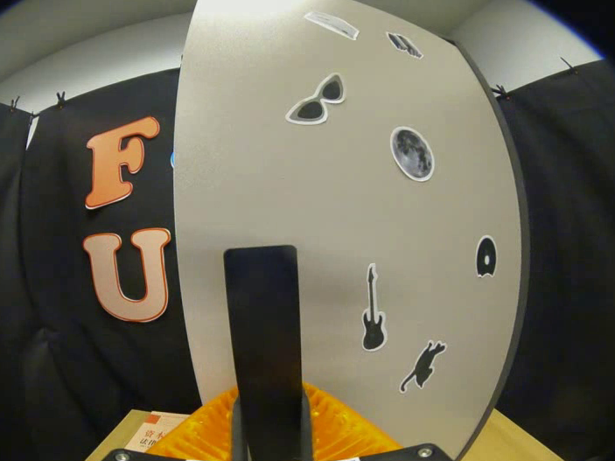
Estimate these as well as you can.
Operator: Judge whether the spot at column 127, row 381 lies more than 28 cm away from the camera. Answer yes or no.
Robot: yes
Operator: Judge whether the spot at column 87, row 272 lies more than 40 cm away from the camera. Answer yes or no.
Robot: yes
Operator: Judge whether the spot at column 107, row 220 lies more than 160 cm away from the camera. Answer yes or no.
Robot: no
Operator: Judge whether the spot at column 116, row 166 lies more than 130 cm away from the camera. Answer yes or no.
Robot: no
